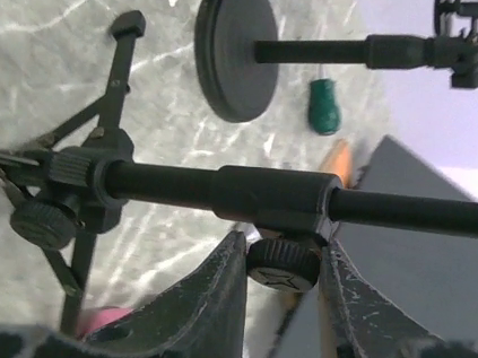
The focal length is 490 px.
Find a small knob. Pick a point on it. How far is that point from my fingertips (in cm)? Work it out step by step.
Where the fingertips would meet: at (286, 244), depth ≈ 14.9 cm
Small knob: at (45, 226), depth ≈ 17.7 cm
Forward = object depth - fingertip depth = 17.7 - 14.9 = 2.8 cm
Right of the fingertips ≈ -8.9 cm
Down from the fingertips ≈ -0.3 cm
Distance = √(forward² + right² + down²) = √(2.8² + (-8.9)² + (-0.3)²) = 9.3 cm
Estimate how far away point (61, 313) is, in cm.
23.5
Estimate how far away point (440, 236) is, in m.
0.640
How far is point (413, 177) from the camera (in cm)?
70.7
